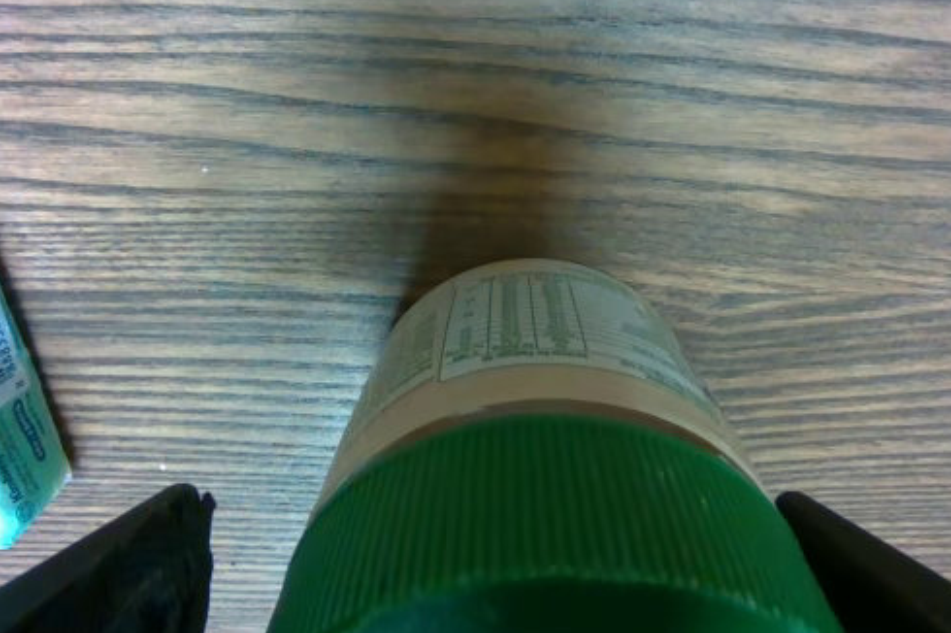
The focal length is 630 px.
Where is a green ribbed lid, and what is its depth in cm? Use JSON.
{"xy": [567, 519], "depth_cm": 6.1}
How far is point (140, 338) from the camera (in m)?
0.134
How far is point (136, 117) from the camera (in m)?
0.119
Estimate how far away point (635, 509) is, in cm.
6.3
